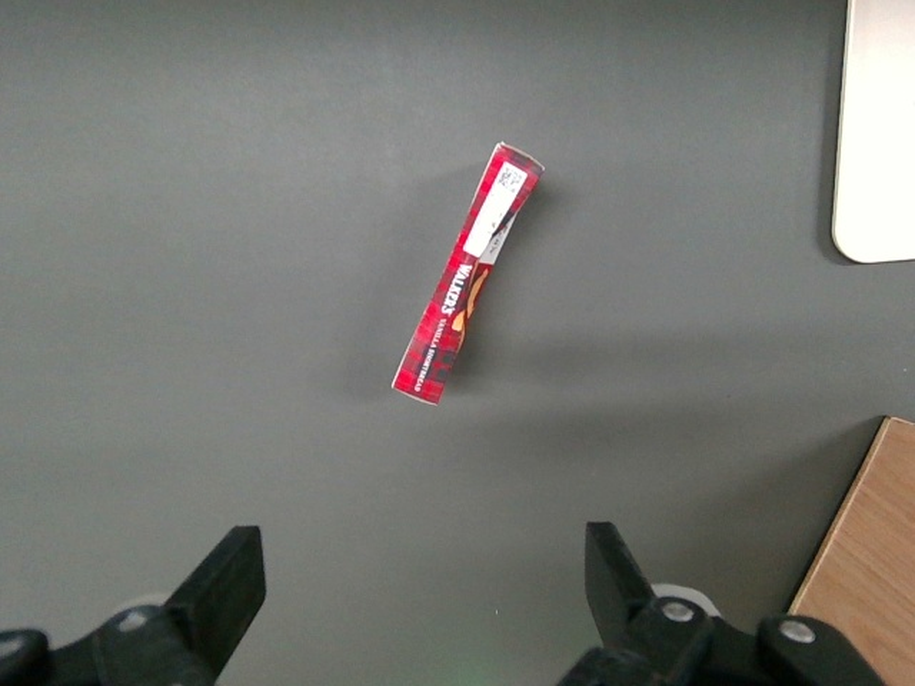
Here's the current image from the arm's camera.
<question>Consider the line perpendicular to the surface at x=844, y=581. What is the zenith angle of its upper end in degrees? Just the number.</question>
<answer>89</answer>
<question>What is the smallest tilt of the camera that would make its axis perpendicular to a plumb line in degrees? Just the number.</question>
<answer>77</answer>
